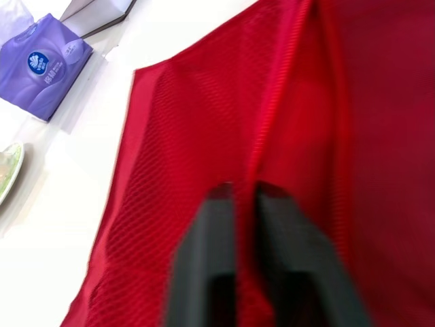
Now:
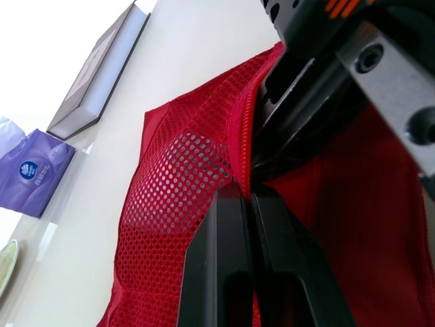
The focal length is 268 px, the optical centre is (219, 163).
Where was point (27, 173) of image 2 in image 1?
[36, 66]
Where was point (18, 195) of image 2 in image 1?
[24, 91]
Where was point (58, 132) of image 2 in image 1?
[73, 28]
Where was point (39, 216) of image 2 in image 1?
[48, 120]
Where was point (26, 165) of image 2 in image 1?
[35, 57]
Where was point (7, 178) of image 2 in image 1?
[12, 67]
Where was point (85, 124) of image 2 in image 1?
[108, 21]
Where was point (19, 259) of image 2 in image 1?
[25, 162]
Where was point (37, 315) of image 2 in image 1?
[50, 223]
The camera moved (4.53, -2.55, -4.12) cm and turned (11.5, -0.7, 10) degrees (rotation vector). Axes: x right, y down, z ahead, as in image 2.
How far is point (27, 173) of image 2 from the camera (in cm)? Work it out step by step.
In image 1: (36, 66)
Lens distortion: small
Corrected for the turn = (36, 66) rotated by (-11.5, 0.7, -10) degrees = (39, 154)
Shift in y = 154 - 173 = -19 px
Pixels from centre = 154 - 163 = -9 px
Depth = (focal length * move down - pixels from centre * move ahead) / shift = (268 * (-2.55) - (-9) * (-4.12)) / (-19) = (-683.4 - 37.08) / (-19) = -720.48 / (-19) = 37.9 cm
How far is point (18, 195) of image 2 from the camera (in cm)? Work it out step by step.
In image 1: (24, 91)
Lens distortion: too large to triangulate
Depth: about 36.6 cm
